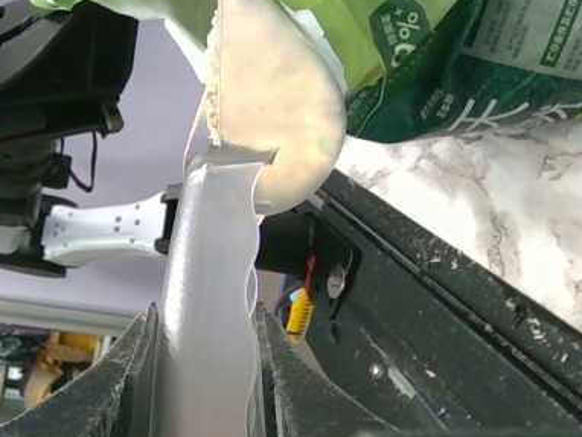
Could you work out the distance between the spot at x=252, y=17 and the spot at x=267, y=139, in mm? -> Approximately 39 mm
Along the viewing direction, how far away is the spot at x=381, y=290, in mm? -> Approximately 478 mm
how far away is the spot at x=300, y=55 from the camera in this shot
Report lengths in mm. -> Approximately 174 mm
